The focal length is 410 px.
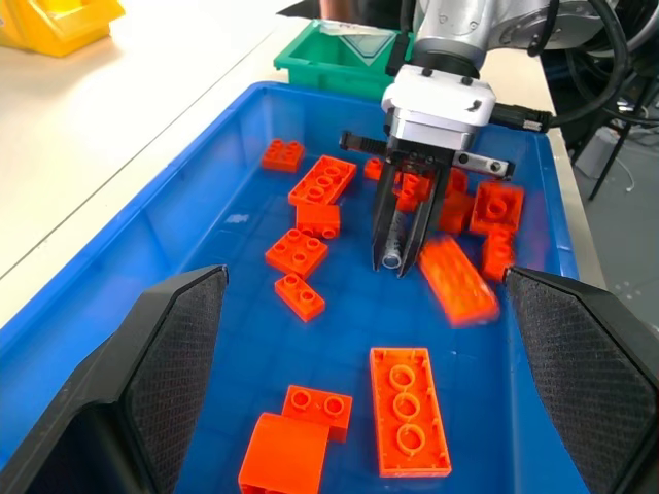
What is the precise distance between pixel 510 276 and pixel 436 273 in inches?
5.86

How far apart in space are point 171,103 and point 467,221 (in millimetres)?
320

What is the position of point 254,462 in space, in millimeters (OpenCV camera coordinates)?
(-30, 82, 156)

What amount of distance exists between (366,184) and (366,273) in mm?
93

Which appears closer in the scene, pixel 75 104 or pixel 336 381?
pixel 336 381

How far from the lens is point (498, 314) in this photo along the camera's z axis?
9.35 inches

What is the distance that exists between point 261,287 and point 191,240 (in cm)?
5.7

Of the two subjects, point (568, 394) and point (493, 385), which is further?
point (493, 385)

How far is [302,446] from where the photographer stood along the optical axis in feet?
0.528

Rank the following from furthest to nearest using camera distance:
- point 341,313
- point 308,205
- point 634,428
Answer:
point 308,205 > point 341,313 > point 634,428

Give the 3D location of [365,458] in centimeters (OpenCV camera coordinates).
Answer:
(1.5, 9.4, 18.3)

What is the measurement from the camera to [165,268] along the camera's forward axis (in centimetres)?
23.9

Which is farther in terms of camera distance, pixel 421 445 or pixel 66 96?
pixel 66 96

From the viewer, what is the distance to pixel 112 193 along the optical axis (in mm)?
302

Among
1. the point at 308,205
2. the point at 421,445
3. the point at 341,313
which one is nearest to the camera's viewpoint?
the point at 421,445

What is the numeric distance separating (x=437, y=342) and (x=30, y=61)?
0.548m

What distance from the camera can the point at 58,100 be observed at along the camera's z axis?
411 millimetres

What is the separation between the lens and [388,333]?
0.751 feet

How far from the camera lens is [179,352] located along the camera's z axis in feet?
0.235

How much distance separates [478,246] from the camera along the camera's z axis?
0.277m

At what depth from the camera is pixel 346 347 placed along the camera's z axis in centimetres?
22.2

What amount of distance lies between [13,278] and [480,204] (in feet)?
0.999

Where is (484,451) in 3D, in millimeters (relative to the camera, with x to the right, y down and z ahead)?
(71, 93, 187)
